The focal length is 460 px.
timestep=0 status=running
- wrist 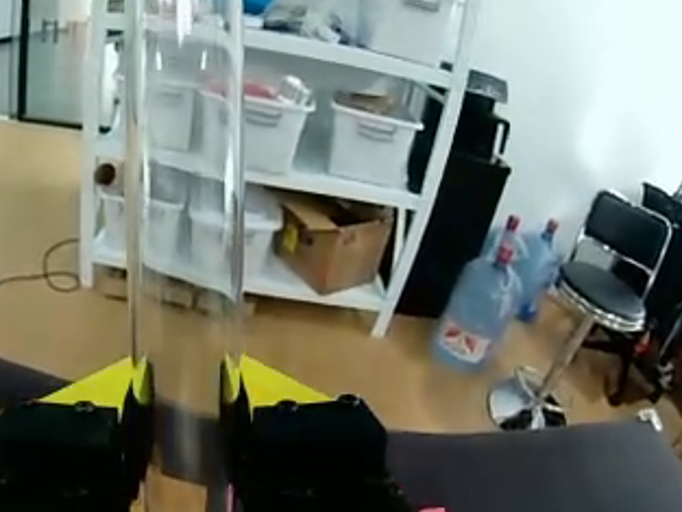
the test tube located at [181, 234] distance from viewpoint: 0.09 metres
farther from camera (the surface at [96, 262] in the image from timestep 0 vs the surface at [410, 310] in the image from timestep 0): the surface at [410, 310] in the image from timestep 0
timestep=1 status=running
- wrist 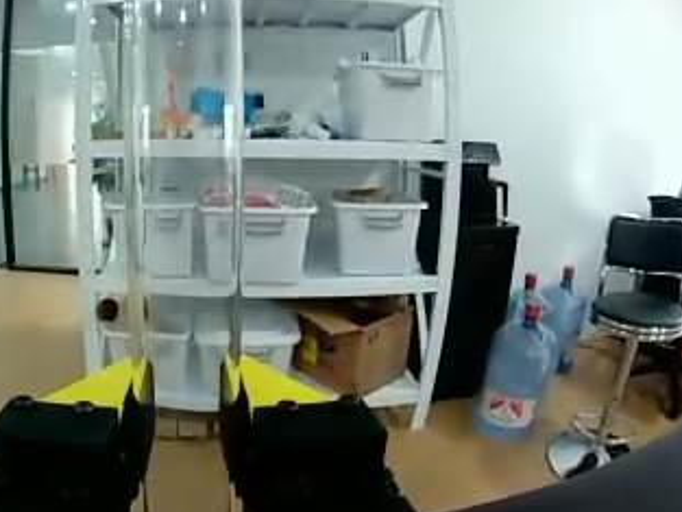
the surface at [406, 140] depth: 1.36 metres
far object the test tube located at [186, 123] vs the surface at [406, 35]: the surface at [406, 35]
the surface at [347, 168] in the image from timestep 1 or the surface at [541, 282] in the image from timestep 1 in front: the surface at [347, 168] in the image from timestep 1
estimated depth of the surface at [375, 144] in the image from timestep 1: 1.31 metres
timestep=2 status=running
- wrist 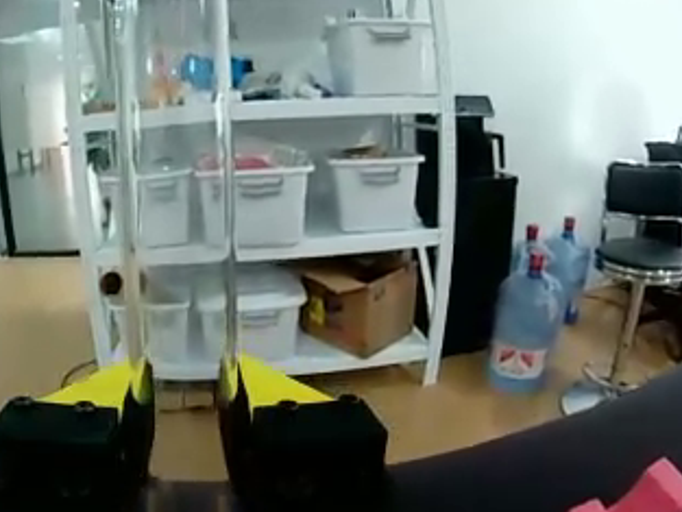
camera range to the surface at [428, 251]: 1.72 metres
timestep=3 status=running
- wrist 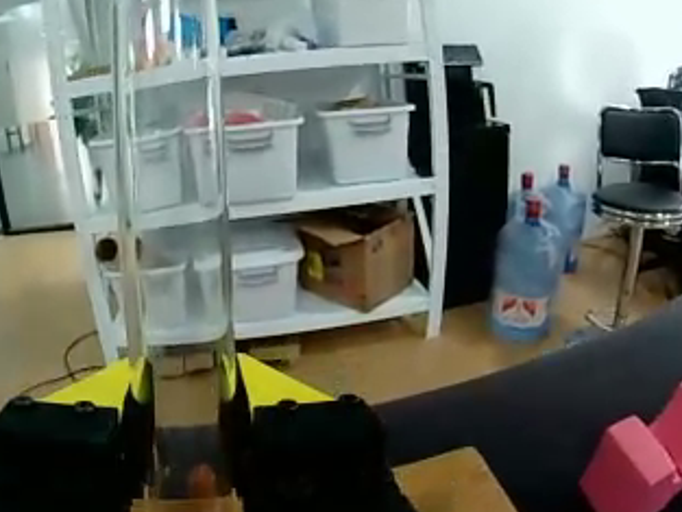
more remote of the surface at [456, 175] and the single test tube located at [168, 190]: the surface at [456, 175]
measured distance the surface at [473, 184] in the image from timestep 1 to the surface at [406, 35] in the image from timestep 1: 0.64 metres
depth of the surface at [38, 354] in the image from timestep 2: 1.68 metres
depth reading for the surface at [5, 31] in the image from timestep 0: 2.59 metres
